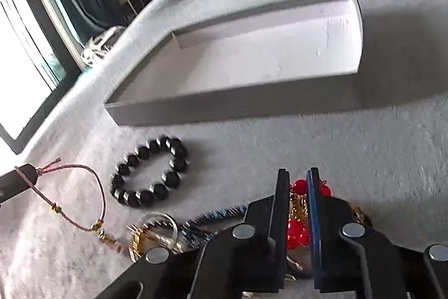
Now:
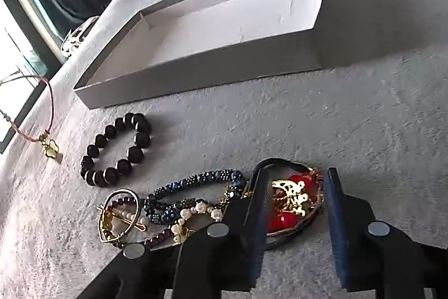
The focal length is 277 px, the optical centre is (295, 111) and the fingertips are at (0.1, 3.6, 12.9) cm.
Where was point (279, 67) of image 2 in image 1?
[319, 104]
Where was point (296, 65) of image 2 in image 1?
[336, 103]
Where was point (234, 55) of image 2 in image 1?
[278, 91]
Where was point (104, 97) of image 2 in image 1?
[135, 116]
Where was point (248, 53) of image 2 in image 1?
[292, 90]
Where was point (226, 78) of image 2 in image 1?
[264, 111]
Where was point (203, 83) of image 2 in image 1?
[241, 113]
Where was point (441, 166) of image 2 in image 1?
out of view
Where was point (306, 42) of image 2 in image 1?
[349, 83]
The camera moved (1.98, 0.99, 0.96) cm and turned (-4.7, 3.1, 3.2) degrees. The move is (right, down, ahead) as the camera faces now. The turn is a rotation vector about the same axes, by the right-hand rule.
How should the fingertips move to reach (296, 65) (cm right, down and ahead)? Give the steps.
Same point in image 1: (336, 103)
Lens distortion: small
Without the rotation = (336, 103) rotated by (4.7, -3.1, -3.2) degrees = (320, 78)
Shift in x = 320 − 296 = 24 px
Pixels from centre = 320 − 295 = 25 px
Depth = (focal length × move right − pixels from centre × move ahead) / shift = (277 × 1.98 − 25 × 0.96) / 24 = (548.46 − 24) / 24 = 524.46 / 24 = 21.9 cm
Right of the camera = (x − centre x) × depth / focal length = (296 − 295) × 21.9 / 277 = 0.1 cm
Down from the camera = (y − centre y) × depth / focal length = (65 − 111) × 21.9 / 277 = -3.6 cm
Offset = (right, down, depth) − fingertips = (0.1, -3.6, 21.9) − (0.1, 3.6, 12.9) = (0.0, -7.2, 9.0) cm
Would closing now pinch that exact spot? no
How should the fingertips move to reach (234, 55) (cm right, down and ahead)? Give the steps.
Same point in image 1: (278, 91)
Lens distortion: small
Without the rotation = (278, 91) rotated by (4.7, -3.1, -3.2) degrees = (261, 69)
Shift in x = 261 − 234 = 27 px
Pixels from centre = 261 − 295 = -34 px
Depth = (focal length × move right − pixels from centre × move ahead) / shift = (277 × 1.98 − (-34) × 0.96) / 27 = (548.46 − (-32.64)) / 27 = 581.1 / 27 = 21.5 cm
Right of the camera = (x − centre x) × depth / focal length = (234 − 295) × 21.5 / 277 = -4.7 cm
Down from the camera = (y − centre y) × depth / focal length = (55 − 111) × 21.5 / 277 = -4.3 cm
Offset = (right, down, depth) − fingertips = (-4.7, -4.3, 21.5) − (0.1, 3.6, 12.9) = (-4.8, -7.9, 8.6) cm
Would closing now pinch that exact spot? no
